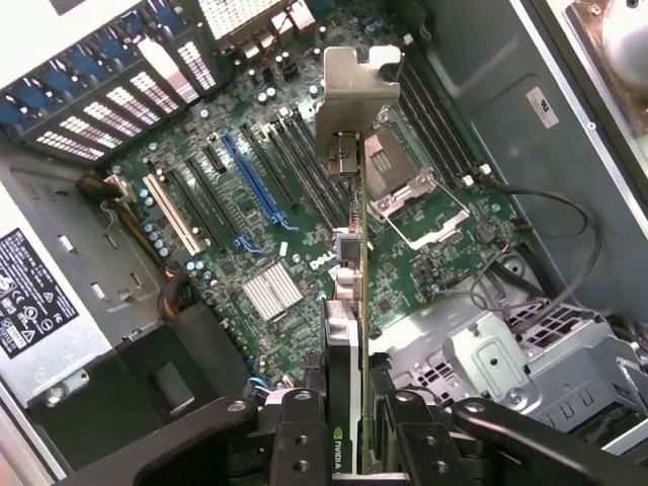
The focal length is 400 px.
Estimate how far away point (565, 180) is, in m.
0.31
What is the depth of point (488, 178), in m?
0.38
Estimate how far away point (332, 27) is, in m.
0.38
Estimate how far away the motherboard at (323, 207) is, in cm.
38.8
